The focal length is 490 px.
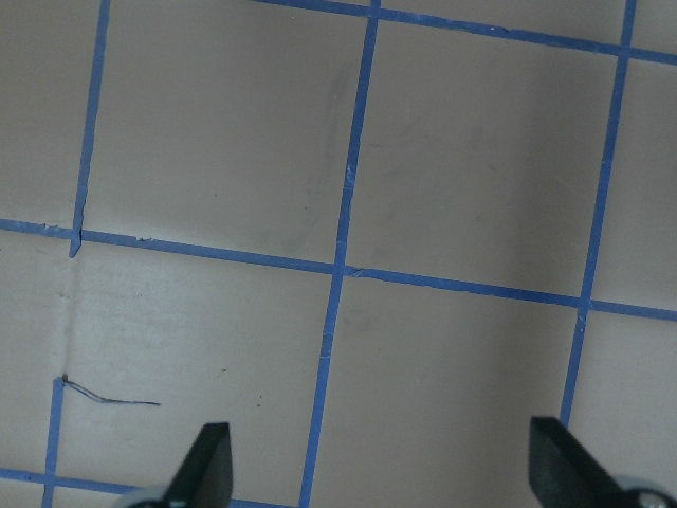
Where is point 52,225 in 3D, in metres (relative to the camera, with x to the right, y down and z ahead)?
(-0.268, -0.026, 0.456)

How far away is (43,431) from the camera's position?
0.467 m

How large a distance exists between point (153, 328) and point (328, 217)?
0.195 metres

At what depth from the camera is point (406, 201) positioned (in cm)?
46.1

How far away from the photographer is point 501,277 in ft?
1.535

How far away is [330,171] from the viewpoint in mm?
458

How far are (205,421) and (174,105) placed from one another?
298 millimetres

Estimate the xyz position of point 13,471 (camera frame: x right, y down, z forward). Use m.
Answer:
(-0.315, 0.209, 0.469)

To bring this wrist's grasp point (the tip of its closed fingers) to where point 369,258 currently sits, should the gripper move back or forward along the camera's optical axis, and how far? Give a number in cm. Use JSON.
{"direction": "forward", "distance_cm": 30.4}

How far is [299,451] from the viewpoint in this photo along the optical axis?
0.474 meters

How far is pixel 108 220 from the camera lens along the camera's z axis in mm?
457

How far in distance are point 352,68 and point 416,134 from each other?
0.084 m

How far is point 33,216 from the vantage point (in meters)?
0.455

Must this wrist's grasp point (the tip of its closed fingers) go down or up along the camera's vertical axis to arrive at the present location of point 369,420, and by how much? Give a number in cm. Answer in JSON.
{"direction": "down", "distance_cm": 10.3}

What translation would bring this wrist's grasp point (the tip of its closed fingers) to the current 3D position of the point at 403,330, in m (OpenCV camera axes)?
(0.048, 0.015, 0.309)

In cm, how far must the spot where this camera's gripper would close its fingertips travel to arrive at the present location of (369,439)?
33.7

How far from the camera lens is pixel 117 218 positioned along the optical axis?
1.498 feet

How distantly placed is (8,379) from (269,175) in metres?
0.314

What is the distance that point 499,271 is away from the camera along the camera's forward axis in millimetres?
467

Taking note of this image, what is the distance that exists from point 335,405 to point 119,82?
0.362 meters

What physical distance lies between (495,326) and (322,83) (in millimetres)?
281

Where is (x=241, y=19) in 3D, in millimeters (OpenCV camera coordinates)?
(-90, -214, 448)
